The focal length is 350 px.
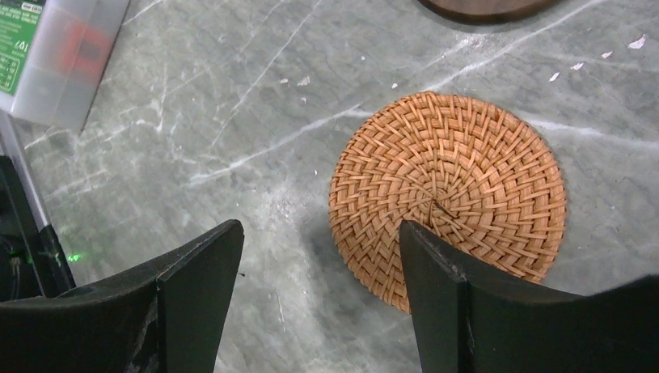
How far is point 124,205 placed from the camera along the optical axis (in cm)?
23.3

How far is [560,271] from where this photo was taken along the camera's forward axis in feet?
0.446

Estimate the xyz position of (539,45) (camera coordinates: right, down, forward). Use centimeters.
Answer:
(9.0, -6.0, 14.7)

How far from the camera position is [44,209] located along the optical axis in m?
0.264

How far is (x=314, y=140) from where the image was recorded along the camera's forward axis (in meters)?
0.183

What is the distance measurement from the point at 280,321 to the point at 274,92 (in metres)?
0.123

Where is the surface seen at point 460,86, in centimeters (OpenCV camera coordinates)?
(6.0, -4.6, 15.8)

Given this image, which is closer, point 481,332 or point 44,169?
point 481,332

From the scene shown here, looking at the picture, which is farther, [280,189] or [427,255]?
[280,189]

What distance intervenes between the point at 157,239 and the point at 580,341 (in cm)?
22.3

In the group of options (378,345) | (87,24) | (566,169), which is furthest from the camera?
(87,24)

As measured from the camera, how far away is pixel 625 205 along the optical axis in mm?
130

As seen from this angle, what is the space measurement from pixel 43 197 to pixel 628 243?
358mm

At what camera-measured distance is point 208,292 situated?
0.110 meters

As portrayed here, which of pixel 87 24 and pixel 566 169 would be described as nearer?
pixel 566 169

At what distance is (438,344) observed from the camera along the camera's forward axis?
0.311 feet

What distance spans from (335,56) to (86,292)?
15.2cm

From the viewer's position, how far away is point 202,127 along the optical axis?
21.3 centimetres

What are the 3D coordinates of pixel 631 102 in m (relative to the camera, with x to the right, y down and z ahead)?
(0.117, -0.033, 0.132)

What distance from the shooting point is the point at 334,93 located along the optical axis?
0.182 m

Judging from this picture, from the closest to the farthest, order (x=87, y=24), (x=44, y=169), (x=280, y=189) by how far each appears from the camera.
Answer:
(x=280, y=189)
(x=87, y=24)
(x=44, y=169)

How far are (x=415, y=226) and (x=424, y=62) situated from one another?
0.083m

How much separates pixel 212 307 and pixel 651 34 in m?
0.190
